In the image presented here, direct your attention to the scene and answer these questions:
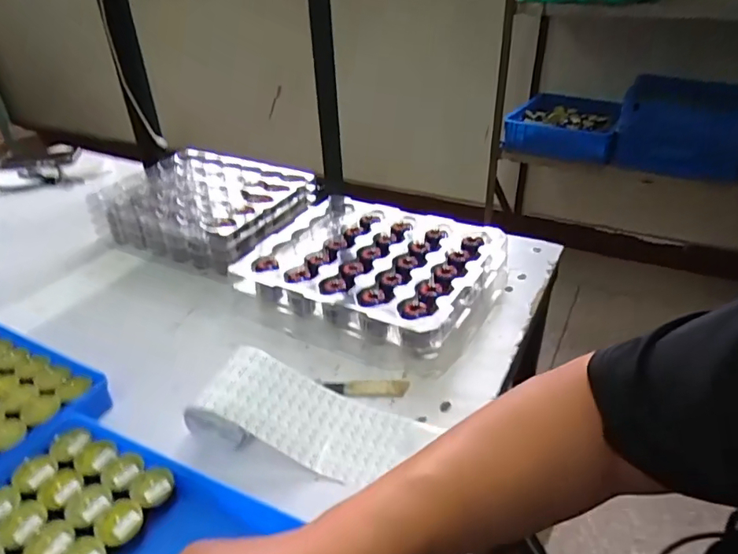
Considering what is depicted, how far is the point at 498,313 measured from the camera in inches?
26.26

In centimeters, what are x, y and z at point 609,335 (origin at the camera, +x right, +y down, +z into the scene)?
(84.8, 20.7, 183.6)

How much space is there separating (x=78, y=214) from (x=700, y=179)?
5.387 ft

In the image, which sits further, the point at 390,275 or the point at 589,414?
the point at 390,275

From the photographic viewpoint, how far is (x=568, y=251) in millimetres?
2061

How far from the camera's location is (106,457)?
473 mm

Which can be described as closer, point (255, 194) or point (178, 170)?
point (255, 194)

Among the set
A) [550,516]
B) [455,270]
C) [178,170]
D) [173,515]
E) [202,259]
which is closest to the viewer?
[550,516]

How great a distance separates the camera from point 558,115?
5.612ft

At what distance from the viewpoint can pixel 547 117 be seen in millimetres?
1659

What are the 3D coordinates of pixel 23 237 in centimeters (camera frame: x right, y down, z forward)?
(-66.0, -7.6, 99.3)

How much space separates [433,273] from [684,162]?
1253 millimetres

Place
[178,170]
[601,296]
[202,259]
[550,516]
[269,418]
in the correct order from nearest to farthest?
[550,516] < [269,418] < [202,259] < [178,170] < [601,296]

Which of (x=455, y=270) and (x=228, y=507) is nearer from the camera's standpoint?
(x=228, y=507)

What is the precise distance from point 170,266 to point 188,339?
0.598 feet

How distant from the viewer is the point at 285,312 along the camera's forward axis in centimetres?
66.6

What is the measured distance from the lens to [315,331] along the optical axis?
65.0 cm

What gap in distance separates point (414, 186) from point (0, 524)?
7.223ft

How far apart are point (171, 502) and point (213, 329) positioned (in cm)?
26.6

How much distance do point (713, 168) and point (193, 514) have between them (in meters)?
1.67

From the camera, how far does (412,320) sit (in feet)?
1.84

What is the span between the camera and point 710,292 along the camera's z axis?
1846mm

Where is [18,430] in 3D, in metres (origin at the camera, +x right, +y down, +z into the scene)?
(-0.343, 0.150, 0.510)
